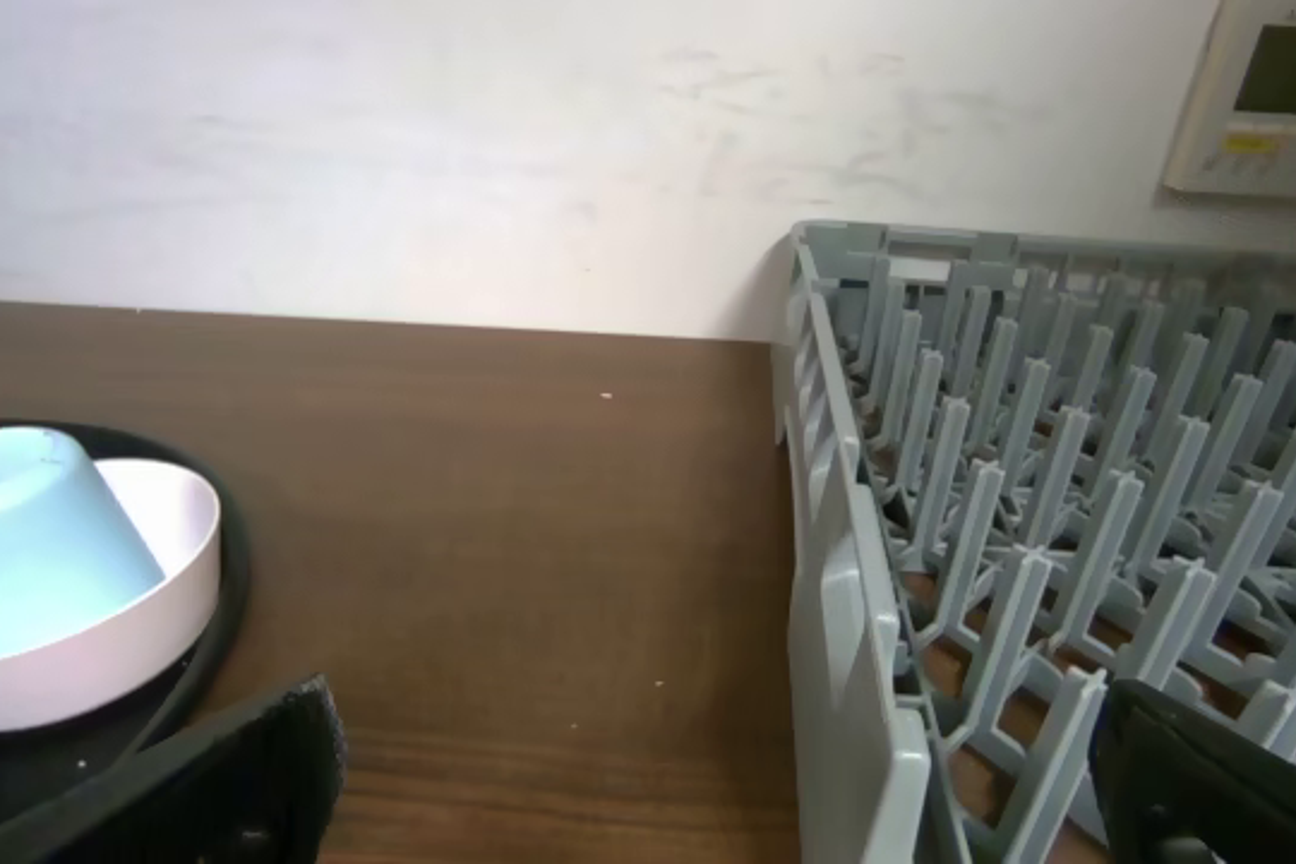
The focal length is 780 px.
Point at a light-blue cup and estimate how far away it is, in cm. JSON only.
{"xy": [49, 560], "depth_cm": 26.5}
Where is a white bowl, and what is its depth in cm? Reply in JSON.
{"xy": [18, 692], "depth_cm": 25.9}
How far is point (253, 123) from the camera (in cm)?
54.6
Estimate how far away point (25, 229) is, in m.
0.587
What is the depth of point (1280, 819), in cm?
6.5
